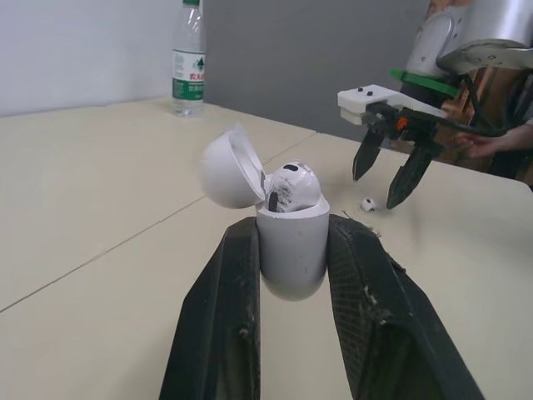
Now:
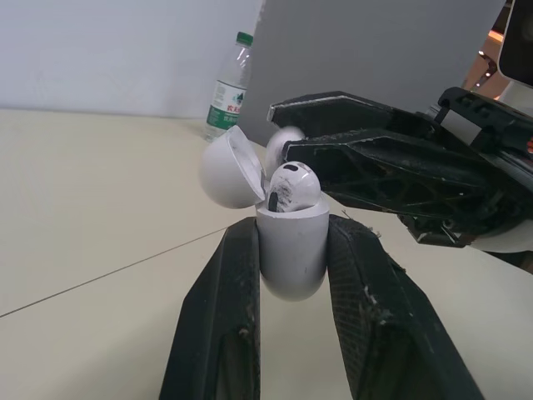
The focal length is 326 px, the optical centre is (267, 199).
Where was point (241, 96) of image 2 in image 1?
[201, 61]
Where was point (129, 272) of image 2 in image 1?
[105, 260]
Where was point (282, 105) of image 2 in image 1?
moved
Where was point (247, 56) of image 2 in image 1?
[198, 17]
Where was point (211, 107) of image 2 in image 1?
[174, 79]
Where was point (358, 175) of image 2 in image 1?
moved
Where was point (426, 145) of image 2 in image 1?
moved
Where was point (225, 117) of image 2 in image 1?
[190, 88]
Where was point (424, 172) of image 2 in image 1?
moved
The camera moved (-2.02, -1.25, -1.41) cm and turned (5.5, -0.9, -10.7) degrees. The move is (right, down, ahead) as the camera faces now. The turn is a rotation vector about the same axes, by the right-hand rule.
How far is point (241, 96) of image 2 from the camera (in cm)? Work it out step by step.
In image 1: (201, 61)
Lens distortion: small
Corrected for the turn = (201, 61) rotated by (-5.5, 0.9, 10.7) degrees = (231, 88)
Disparity in x = 231 − 241 = -10 px
Pixels from centre = 231 − 267 = -36 px
Depth = (focal length × move right − pixels from centre × move ahead) / disparity = (326 × (-2.02) − (-36) × (-1.41)) / (-10) = (-658.52 − 50.76) / (-10) = -709.28 / (-10) = 70.9 cm
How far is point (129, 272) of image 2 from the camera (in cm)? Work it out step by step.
In image 1: (105, 260)
Lens distortion: small
Corrected for the turn = (105, 260) rotated by (-5.5, 0.9, 10.7) degrees = (97, 261)
Disparity in x = 97 − 129 = -32 px
Pixels from centre = 97 − 267 = -170 px
Depth = (focal length × move right − pixels from centre × move ahead) / disparity = (326 × (-2.02) − (-170) × (-1.41)) / (-32) = (-658.52 − 239.7) / (-32) = -898.22 / (-32) = 28.1 cm
